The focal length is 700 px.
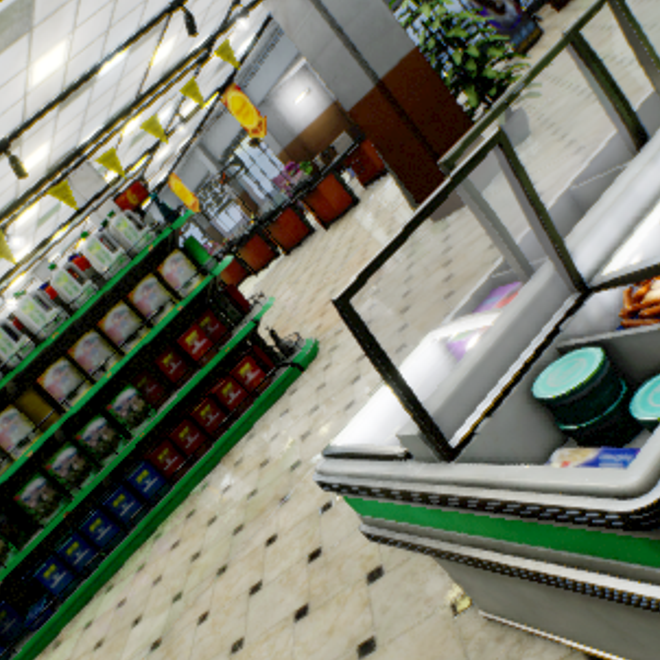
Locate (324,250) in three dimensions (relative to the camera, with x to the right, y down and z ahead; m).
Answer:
(-0.19, -1.43, 13.84)

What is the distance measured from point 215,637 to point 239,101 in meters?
8.09

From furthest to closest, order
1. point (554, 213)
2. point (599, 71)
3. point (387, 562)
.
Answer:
1. point (387, 562)
2. point (554, 213)
3. point (599, 71)

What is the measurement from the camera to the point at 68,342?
6660mm

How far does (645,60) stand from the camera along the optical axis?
215 cm

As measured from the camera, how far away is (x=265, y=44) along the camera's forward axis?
25.1m

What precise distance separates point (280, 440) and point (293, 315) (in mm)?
4688

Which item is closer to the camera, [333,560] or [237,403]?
[333,560]

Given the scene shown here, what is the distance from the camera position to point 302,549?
3765mm

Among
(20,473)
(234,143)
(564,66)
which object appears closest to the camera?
(20,473)

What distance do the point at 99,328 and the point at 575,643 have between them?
5.27m

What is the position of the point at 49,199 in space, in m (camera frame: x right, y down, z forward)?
(-7.06, -3.16, 17.37)

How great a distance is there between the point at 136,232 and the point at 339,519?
4057 millimetres

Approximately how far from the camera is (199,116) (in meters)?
26.2

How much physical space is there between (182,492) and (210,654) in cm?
299

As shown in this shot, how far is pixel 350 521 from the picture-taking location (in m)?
3.66

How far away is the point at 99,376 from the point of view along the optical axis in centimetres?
622

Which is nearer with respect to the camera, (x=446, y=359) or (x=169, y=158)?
(x=446, y=359)

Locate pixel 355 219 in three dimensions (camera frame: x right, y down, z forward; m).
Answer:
(0.38, -2.02, 14.20)

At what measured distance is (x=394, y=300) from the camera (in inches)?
271

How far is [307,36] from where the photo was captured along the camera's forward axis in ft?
25.7

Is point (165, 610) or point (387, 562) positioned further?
point (165, 610)

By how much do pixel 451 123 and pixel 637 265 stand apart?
21.3 ft
